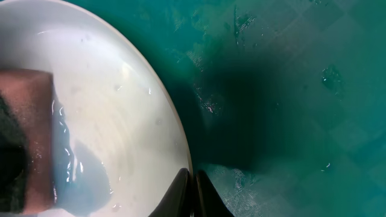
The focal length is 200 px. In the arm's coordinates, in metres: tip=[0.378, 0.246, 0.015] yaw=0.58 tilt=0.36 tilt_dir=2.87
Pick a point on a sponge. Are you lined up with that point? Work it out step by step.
Sponge: at (24, 138)
Spot straight below the gripper: (198, 164)
Offset right in the picture ≈ -0.114 m
Offset up in the picture ≈ 0.009 m
Picture right, in the arm's axes = (cos(yaw), sin(yaw)) = (cos(0.58), sin(0.58)) = (0.836, 0.548)
Picture up, in the arm's axes = (-sin(yaw), cos(yaw)) = (-0.548, 0.836)
Move = offset right × picture right + offset up × picture up = -0.114 × (0.836, 0.548) + 0.009 × (-0.548, 0.836) = (-0.100, -0.055) m
Target = tip + move = (0.378, 0.246) + (-0.100, -0.055) = (0.278, 0.191) m
Length of the move = √((-0.100)² + (-0.055)²) = 0.114 m
Lined up (within 0.02 m)? 0.114 ≥ 0.02, so no
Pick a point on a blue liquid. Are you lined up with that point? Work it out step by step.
Blue liquid: at (79, 175)
Spot straight below the gripper: (198, 164)
Offset right in the picture ≈ -0.082 m
Offset up in the picture ≈ -0.018 m
Picture right, in the arm's axes = (cos(yaw), sin(yaw)) = (cos(0.58), sin(0.58)) = (0.836, 0.548)
Picture up, in the arm's axes = (-sin(yaw), cos(yaw)) = (-0.548, 0.836)
Move = offset right × picture right + offset up × picture up = -0.082 × (0.836, 0.548) + (-0.018) × (-0.548, 0.836) = (-0.059, -0.060) m
Target = tip + move = (0.378, 0.246) + (-0.059, -0.060) = (0.319, 0.186) m
Length of the move = √((-0.059)² + (-0.060)²) = 0.084 m
Lined up (within 0.02 m)? 0.084 ≥ 0.02, so no
